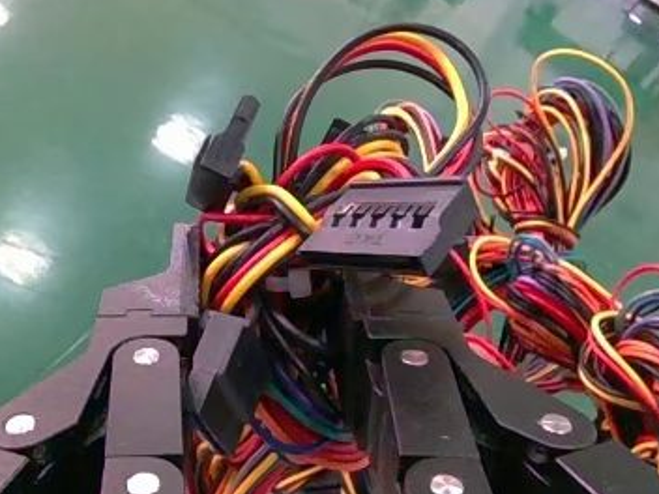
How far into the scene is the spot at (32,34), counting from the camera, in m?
~2.3 meters.
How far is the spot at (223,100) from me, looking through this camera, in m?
~2.5 meters.
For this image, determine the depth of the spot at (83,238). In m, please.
~1.8 meters.
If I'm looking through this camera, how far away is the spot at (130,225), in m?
~1.9 meters.
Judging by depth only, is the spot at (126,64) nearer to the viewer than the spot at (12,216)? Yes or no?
No.
